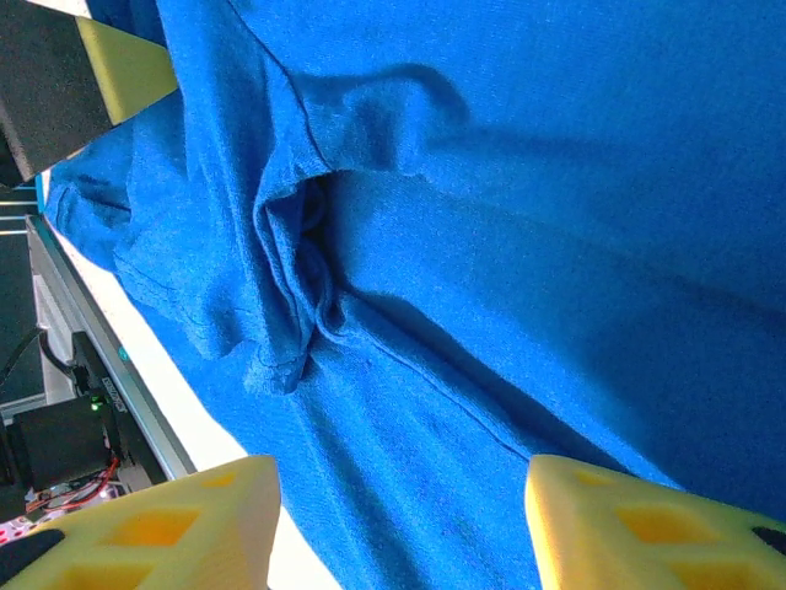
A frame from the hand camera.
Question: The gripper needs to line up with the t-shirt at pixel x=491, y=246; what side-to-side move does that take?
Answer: 0.021 m right, approximately.

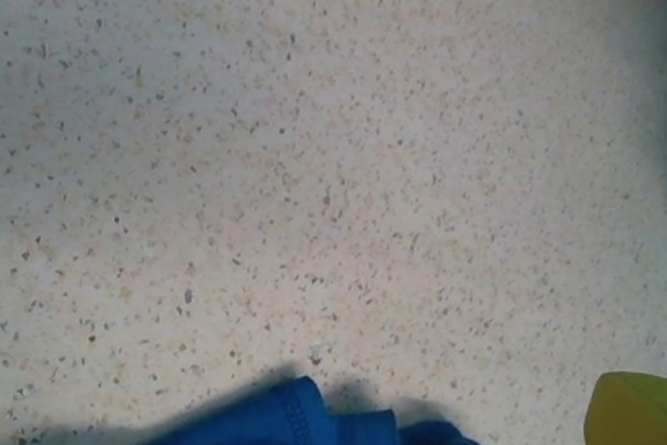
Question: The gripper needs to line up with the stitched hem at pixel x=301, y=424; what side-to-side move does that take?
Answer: 0.012 m right, approximately.

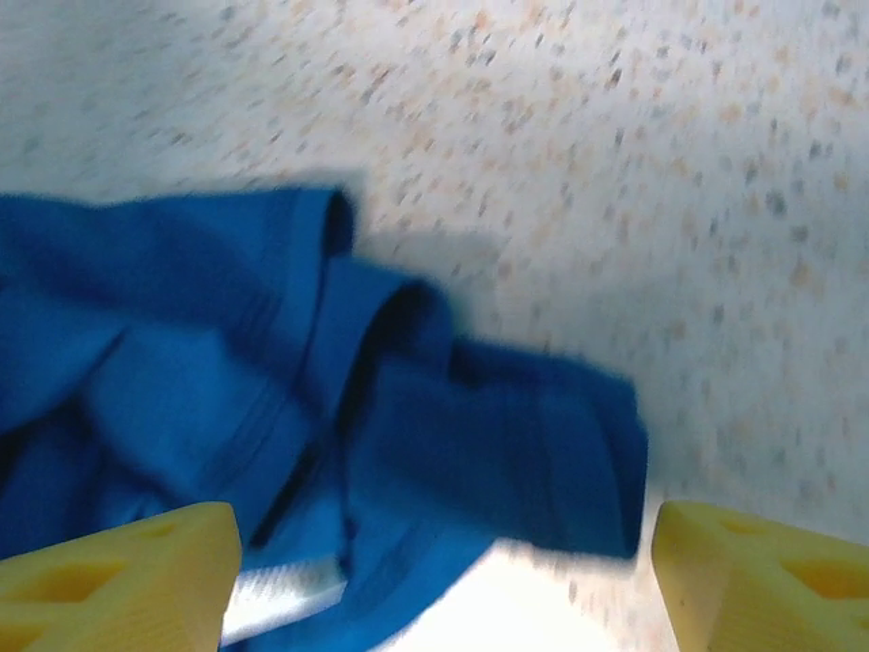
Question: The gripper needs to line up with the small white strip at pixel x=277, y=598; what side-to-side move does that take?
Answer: 0.039 m left, approximately.

